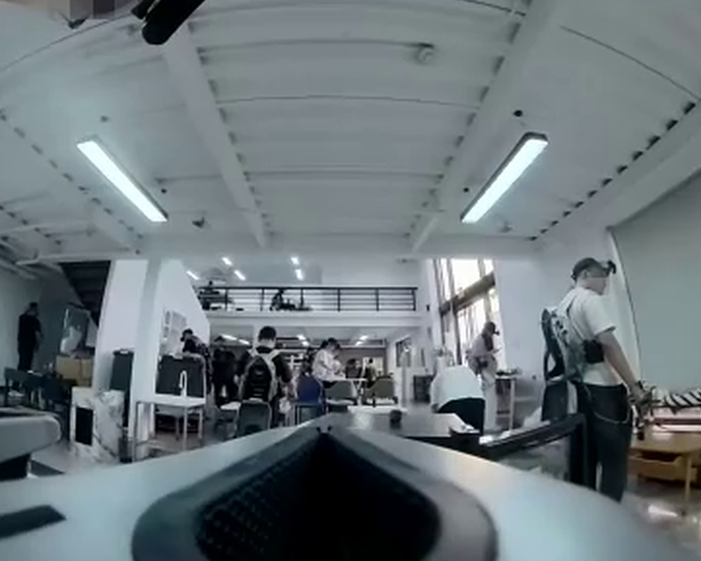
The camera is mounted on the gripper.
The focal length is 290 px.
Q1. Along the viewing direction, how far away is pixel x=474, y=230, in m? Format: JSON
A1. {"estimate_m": 3.72}

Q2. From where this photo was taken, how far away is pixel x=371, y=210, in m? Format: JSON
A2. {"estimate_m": 3.22}

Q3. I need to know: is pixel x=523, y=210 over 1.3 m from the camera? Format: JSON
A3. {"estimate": true}

